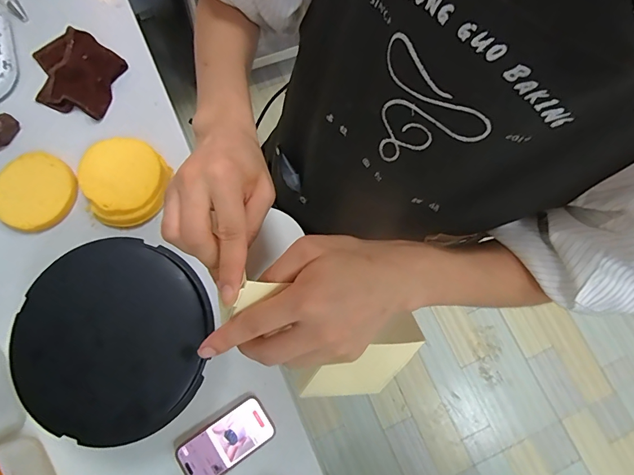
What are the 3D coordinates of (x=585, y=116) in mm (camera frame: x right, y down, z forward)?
(149, -68, 231)

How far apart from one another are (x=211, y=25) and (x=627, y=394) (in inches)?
69.94

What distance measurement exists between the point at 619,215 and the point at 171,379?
0.498 meters

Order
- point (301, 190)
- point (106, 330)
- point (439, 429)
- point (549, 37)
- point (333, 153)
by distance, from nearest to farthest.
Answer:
1. point (549, 37)
2. point (333, 153)
3. point (301, 190)
4. point (106, 330)
5. point (439, 429)

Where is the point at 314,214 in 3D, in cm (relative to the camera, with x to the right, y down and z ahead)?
(-0.5, -2.8, 46.7)

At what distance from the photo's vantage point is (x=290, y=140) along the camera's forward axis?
449 millimetres

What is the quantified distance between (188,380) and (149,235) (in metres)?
0.296

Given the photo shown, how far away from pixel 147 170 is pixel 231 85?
1.311ft

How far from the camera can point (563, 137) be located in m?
0.247

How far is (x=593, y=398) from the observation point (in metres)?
1.458

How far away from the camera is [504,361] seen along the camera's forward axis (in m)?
1.465

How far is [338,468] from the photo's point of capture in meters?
1.287

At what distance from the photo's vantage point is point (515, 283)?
1.173 ft

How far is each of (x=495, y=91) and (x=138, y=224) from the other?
0.611 metres

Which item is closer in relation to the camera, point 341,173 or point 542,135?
point 542,135

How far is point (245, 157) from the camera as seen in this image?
30.1 cm

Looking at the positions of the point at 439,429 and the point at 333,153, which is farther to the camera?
the point at 439,429

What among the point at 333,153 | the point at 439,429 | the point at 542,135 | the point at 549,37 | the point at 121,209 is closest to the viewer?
the point at 549,37

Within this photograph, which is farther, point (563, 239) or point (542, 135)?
point (563, 239)

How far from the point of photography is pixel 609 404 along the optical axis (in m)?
1.448

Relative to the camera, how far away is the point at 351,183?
386mm

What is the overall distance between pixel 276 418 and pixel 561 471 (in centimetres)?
124.4

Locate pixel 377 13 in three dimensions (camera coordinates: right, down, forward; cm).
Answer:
(4.0, -15.3, 27.0)
